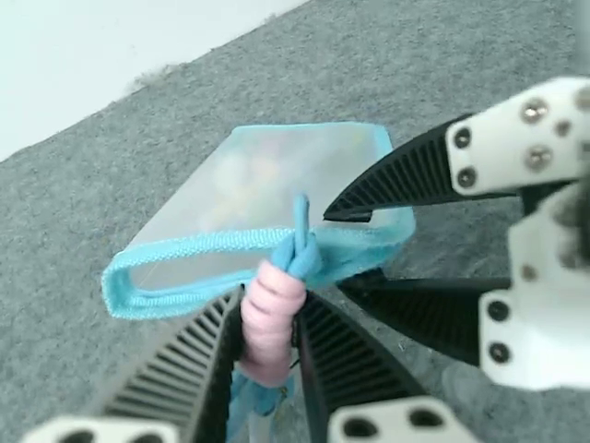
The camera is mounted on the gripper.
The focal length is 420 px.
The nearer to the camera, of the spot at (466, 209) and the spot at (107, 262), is the spot at (466, 209).
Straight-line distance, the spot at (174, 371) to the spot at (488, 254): 0.20 m.
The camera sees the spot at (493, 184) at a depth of 0.12 m.
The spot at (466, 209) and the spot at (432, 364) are 0.10 m apart.
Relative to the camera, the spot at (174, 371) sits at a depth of 0.09 m.
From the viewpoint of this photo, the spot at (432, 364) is 0.22 m away.
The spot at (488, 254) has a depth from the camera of 0.24 m.
